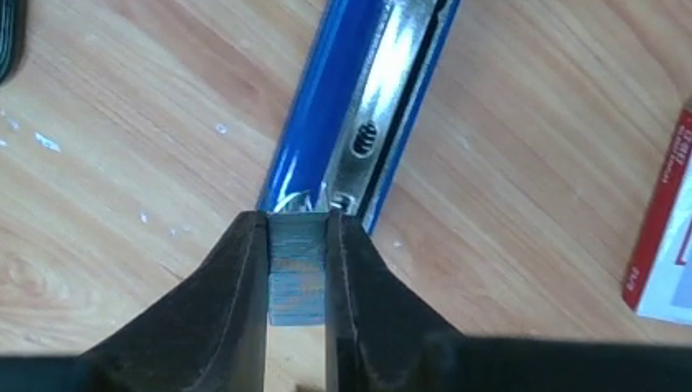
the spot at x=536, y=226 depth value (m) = 0.24
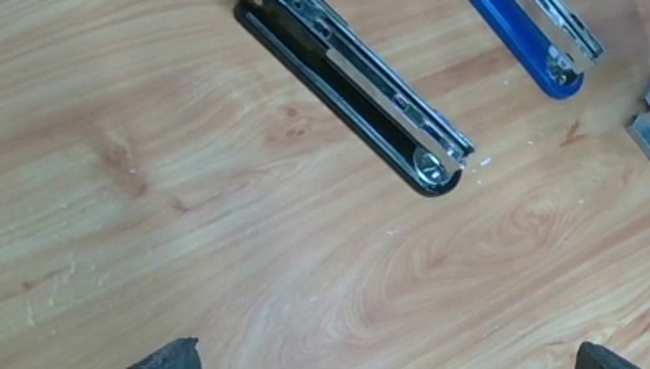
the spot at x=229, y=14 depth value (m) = 0.38
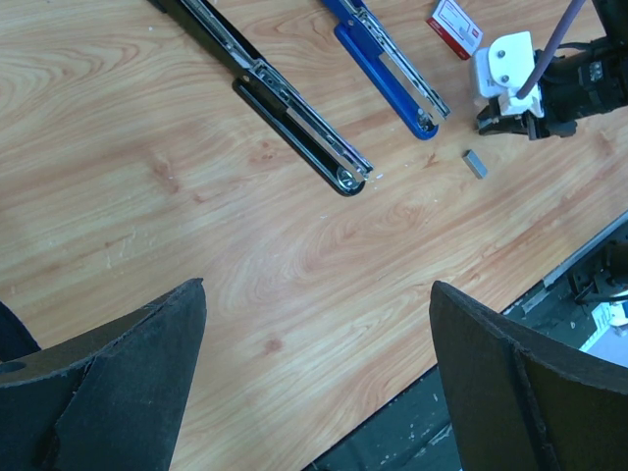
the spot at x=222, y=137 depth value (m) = 0.36
